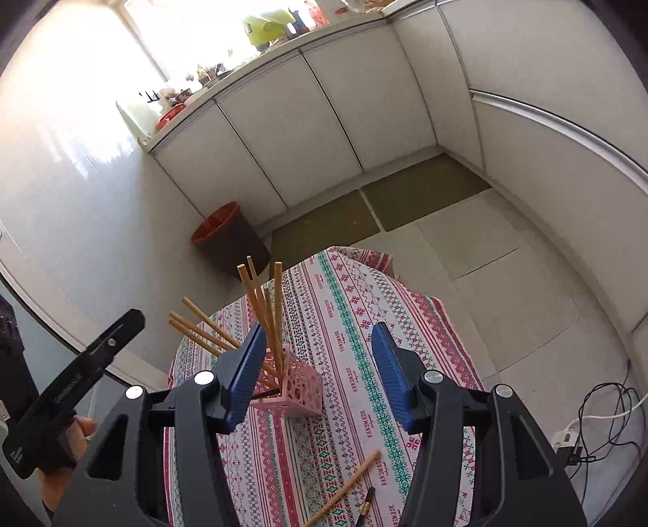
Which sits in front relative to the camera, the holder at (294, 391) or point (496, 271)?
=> The holder at (294, 391)
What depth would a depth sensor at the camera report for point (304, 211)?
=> 1.23 m
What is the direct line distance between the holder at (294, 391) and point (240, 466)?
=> 0.20 m
